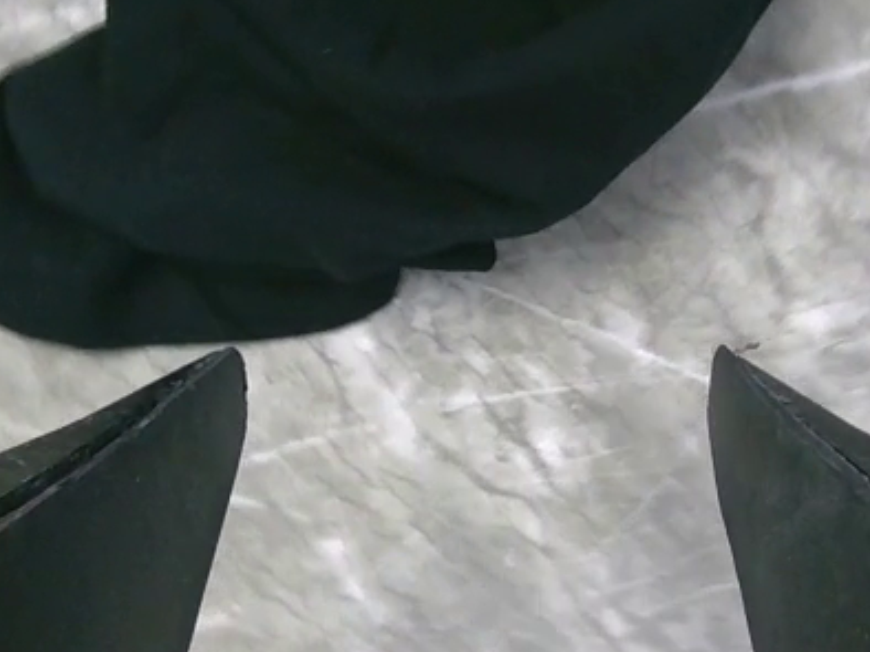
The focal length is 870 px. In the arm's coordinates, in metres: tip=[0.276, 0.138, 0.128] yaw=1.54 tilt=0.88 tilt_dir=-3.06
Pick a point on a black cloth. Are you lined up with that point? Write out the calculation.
Black cloth: pixel (394, 36)
Going straight down, the gripper lands at: (543, 325)
Error right in the picture ≈ -0.025 m
Error up in the picture ≈ 0.068 m
Picture right, in the arm's axes = (cos(yaw), sin(yaw)) = (cos(1.54), sin(1.54)) = (0.031, 1.000)
Picture up, in the arm's axes = (-sin(yaw), cos(yaw)) = (-1.000, 0.031)
Move = error right × picture right + error up × picture up = -0.025 × (0.031, 1.000) + 0.068 × (-1.000, 0.031) = (-0.069, -0.023) m
Goal = tip + move = (0.276, 0.138) + (-0.069, -0.023) = (0.207, 0.115) m
Distance to move = √((-0.069)² + (-0.023)²) = 0.073 m
Lined up (within 0.02 m)? 0.073 ≥ 0.02, so no
